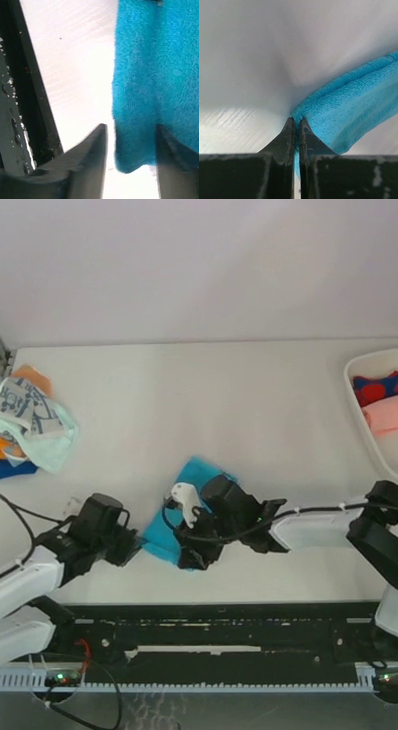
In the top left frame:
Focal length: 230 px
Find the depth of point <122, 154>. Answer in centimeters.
14 centimeters

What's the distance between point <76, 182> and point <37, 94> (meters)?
0.17 meters

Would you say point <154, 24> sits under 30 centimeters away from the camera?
yes

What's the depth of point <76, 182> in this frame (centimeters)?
7 centimeters

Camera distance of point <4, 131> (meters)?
0.24 meters

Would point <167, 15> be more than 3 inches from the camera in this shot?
yes

